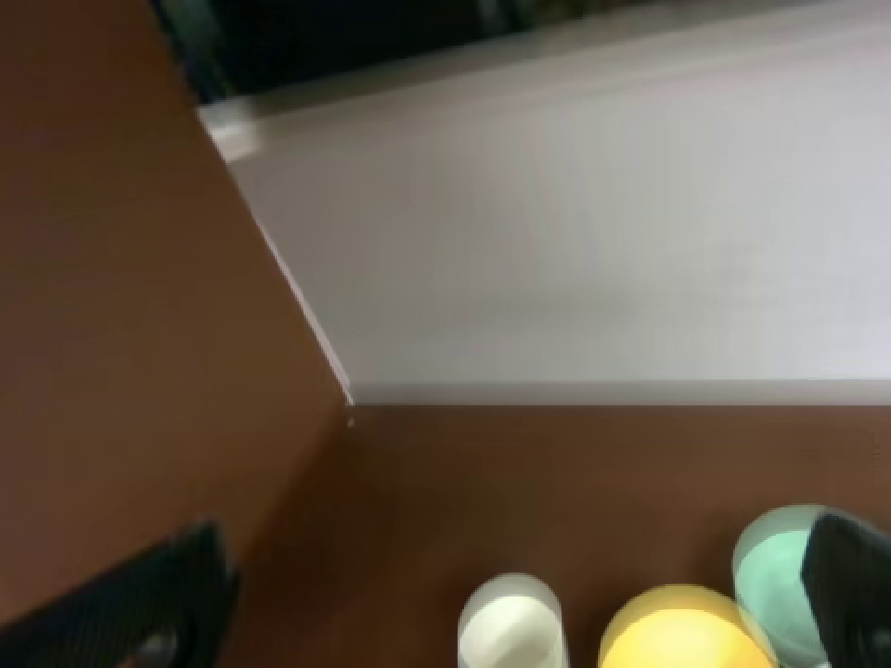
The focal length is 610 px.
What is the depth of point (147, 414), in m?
0.56
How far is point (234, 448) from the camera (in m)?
0.66
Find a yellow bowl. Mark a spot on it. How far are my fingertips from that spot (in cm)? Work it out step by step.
Where the fingertips would meet: at (518, 548), depth ≈ 9.5 cm
Yellow bowl: at (682, 628), depth ≈ 45.4 cm
Ahead = object depth − fingertip depth = 45.4 − 9.5 = 35.9 cm
Right of the fingertips ≈ 12.0 cm
Down from the fingertips ≈ 18.8 cm
Distance = √(ahead² + right² + down²) = √(35.9² + 12.0² + 18.8²) = 42.3 cm
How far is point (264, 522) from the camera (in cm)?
68.7
